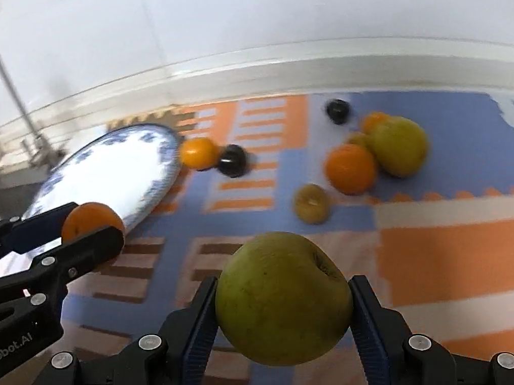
is the orange located at (351, 164) less than 2 cm across -> No
Should the green pear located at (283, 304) go down or up in the frame in order to reach the green-yellow apple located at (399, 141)? -> up
which way would the orange located at (351, 164) have to go, left or right, to be in the middle of the frame horizontally? -> left
